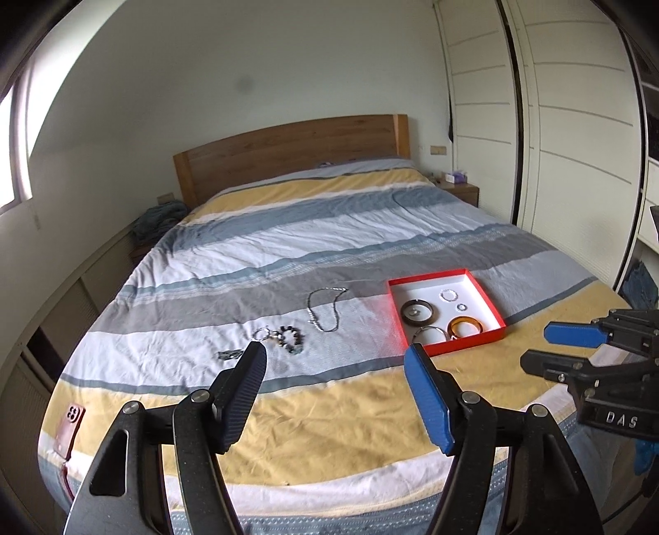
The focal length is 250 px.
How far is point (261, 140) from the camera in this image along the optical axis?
1603 millimetres

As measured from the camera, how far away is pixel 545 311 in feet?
1.453

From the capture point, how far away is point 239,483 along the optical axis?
0.256 m

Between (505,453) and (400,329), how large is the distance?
298 millimetres

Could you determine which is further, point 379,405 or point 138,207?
point 138,207

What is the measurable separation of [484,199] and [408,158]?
0.710 meters

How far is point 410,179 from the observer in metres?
1.494

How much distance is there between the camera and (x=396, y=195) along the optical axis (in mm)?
1281

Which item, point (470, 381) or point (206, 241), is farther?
point (206, 241)

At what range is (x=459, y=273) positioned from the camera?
1.857 ft

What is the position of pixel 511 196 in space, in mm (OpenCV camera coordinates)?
(1259, -602, 1432)

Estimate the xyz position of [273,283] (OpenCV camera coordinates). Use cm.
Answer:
(-16.9, 0.7, 68.2)

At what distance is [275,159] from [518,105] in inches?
70.54

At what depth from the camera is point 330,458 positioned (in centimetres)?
28.8

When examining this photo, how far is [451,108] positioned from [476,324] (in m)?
2.186

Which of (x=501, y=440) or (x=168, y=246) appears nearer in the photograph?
(x=501, y=440)

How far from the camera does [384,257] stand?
0.731 meters
